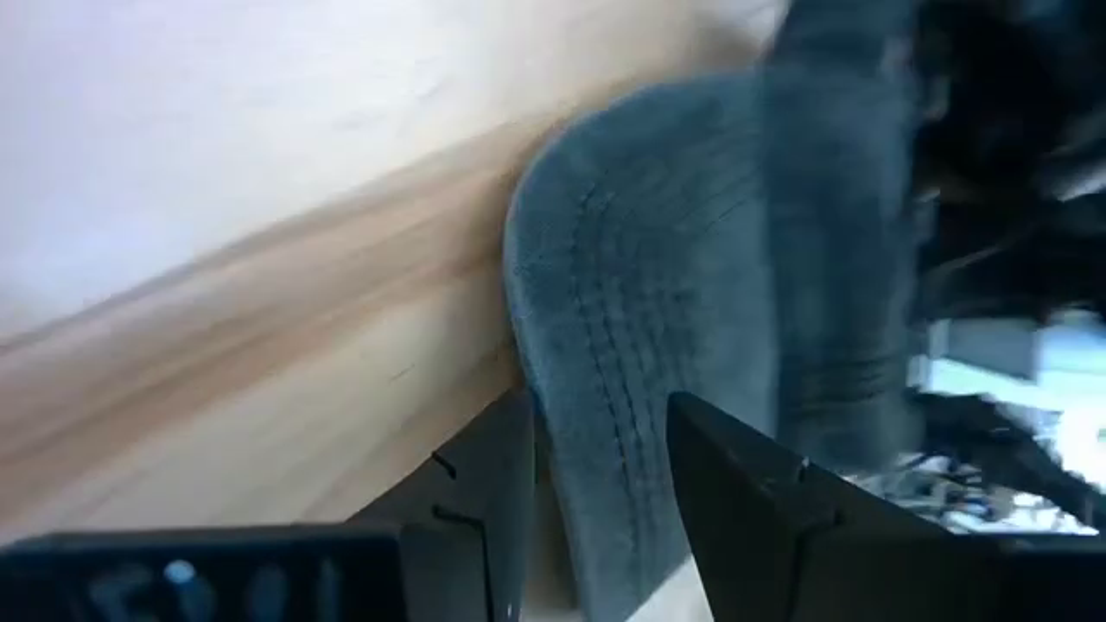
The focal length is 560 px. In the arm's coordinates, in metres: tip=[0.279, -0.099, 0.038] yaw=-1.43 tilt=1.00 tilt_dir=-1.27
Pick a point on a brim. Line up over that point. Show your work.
Brim: pixel (595, 374)
Where the gripper would land: (434, 372)
Gap right in the picture ≈ 0.026 m
Gap up in the picture ≈ -0.003 m
Picture right, in the arm's axes = (cos(yaw), sin(yaw)) = (cos(-1.43), sin(-1.43)) = (0.140, -0.990)
Picture up, in the arm's axes = (-sin(yaw), cos(yaw)) = (0.990, 0.140)
Move = gap right * picture right + gap up * picture up = 0.026 * (0.140, -0.990) + (-0.003) * (0.990, 0.140) = (0.001, -0.026) m
Goal = tip + move = (0.279, -0.099) + (0.001, -0.026) = (0.280, -0.125) m
Length of the move = sqrt(0.001^2 + (-0.026)^2) = 0.026 m
Lined up before moving (within 0.02 m)? 0.026 >= 0.02, so no
